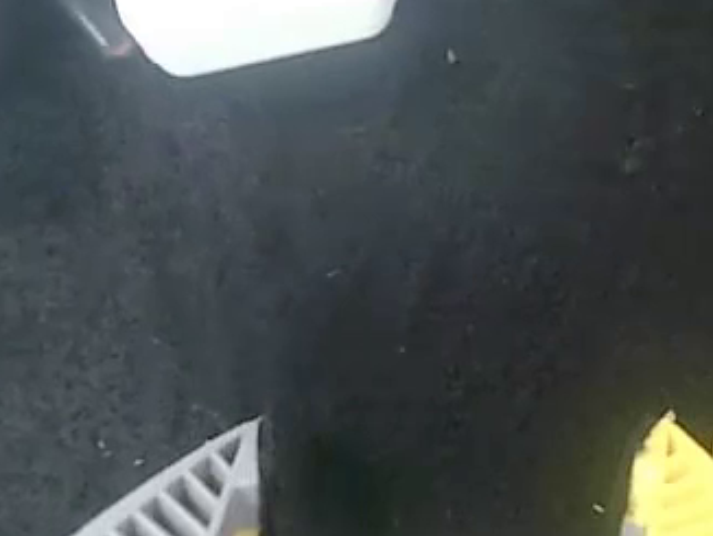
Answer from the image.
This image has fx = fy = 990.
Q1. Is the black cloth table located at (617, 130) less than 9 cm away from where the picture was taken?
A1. no

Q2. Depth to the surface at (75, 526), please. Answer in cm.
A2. 13.2 cm

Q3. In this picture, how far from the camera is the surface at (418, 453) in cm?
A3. 13.2 cm

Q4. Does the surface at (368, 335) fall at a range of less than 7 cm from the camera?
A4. no

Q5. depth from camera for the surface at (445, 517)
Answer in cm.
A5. 13.2 cm

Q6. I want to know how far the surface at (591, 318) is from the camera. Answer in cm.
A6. 13.1 cm

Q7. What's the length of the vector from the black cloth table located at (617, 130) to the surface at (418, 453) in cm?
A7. 5.0 cm

